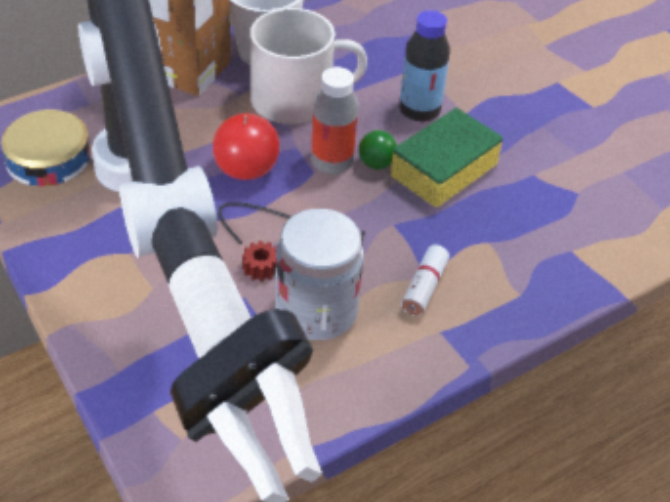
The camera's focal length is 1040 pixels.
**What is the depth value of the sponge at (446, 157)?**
102.1 centimeters

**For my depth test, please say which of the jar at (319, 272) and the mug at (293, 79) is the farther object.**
the mug

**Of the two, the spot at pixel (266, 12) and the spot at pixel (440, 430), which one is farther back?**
the spot at pixel (440, 430)

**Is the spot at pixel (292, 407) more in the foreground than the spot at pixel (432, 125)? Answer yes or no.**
yes

